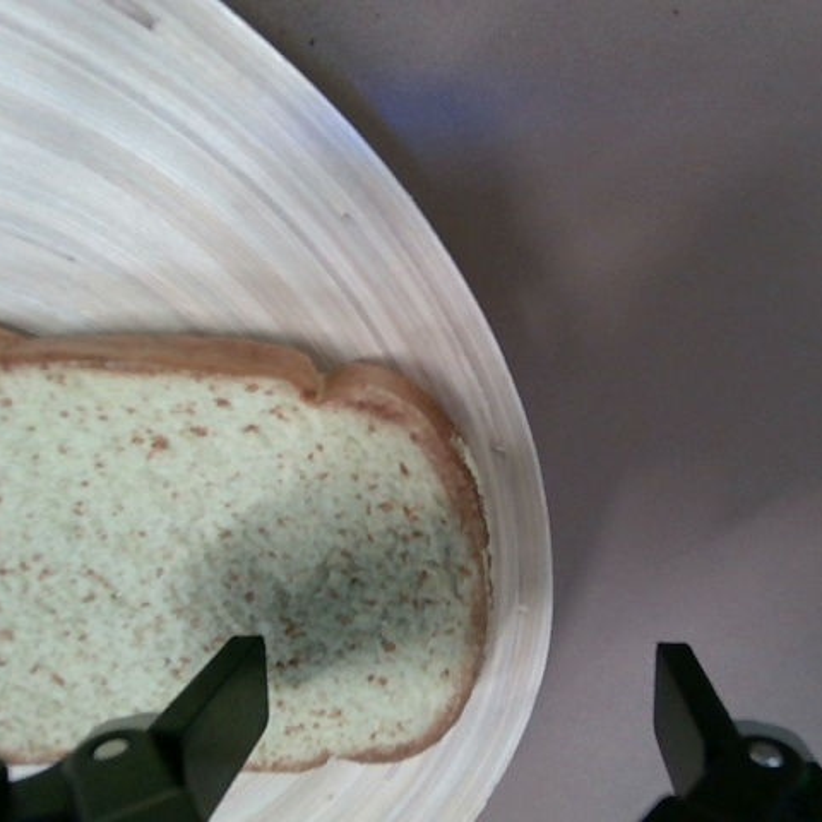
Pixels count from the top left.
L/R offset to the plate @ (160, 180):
Left: 5.8 cm
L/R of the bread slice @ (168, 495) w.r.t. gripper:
Left
